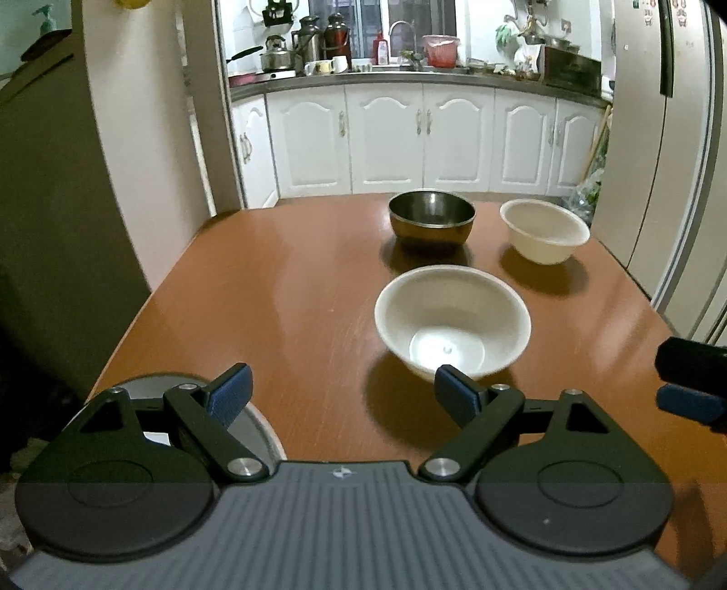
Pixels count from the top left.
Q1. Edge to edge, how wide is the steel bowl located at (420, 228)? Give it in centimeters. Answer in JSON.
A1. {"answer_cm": 7.8}

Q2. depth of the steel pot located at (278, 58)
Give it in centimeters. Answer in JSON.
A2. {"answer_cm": 141.6}

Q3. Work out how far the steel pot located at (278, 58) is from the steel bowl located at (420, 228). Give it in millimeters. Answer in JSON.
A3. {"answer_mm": 1666}

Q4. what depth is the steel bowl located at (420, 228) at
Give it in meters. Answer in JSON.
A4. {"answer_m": 0.301}

